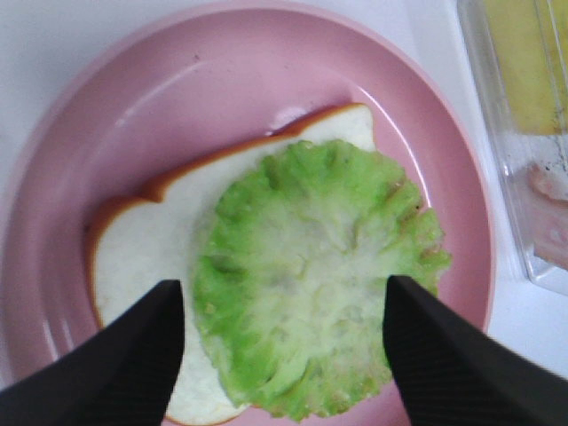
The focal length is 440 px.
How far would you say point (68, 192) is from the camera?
0.504ft

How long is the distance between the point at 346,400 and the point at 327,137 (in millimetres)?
114

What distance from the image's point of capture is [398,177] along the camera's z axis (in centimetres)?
19.1

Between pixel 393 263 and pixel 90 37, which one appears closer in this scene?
pixel 90 37

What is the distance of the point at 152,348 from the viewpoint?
0.307 feet

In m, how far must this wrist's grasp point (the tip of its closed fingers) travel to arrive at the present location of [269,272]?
0.047

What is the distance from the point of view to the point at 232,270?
160mm

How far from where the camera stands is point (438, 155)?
0.689 ft

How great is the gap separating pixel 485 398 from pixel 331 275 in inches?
4.49

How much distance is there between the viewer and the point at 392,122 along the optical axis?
0.206 m

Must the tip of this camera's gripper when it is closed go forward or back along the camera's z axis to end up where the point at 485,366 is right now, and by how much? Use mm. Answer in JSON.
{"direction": "back", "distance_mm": 46}

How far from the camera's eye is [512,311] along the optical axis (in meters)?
0.272

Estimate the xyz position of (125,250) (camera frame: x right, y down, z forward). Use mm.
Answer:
(-54, 20, 151)

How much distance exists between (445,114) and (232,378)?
14.3cm

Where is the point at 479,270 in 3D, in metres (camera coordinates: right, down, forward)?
(0.096, 0.037, 0.215)

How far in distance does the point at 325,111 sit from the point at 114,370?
0.489ft

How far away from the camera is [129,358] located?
8.1 centimetres

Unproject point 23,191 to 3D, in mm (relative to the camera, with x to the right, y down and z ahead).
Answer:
(-80, -1, 136)

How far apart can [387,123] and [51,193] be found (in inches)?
5.63

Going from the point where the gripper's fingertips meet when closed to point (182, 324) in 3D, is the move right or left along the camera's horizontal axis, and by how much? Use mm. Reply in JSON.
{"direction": "left", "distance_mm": 26}

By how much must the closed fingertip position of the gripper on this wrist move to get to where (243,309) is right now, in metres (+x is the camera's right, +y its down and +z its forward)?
(-0.014, 0.011, 0.041)

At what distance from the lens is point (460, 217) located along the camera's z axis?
0.708 ft

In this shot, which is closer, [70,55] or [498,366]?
[498,366]

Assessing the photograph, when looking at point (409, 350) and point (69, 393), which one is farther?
point (409, 350)

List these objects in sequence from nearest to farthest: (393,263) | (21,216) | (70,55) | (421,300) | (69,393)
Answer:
(69,393) → (421,300) → (21,216) → (70,55) → (393,263)

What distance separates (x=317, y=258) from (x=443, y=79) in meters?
0.133

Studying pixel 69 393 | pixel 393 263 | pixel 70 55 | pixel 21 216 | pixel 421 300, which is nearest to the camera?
pixel 69 393
